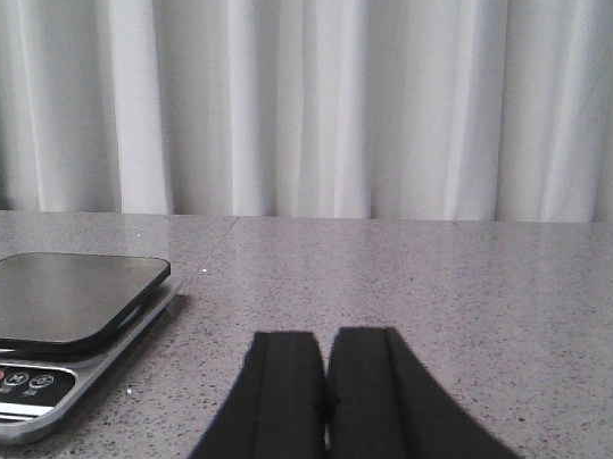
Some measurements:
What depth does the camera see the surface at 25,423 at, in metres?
0.281 m

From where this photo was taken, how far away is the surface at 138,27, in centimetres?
68.6 cm

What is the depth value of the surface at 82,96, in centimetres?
74.2 cm

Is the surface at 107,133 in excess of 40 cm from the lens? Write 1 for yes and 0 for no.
1

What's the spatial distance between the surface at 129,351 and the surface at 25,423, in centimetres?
9.6 cm

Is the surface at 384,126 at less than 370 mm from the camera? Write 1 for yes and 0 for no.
0

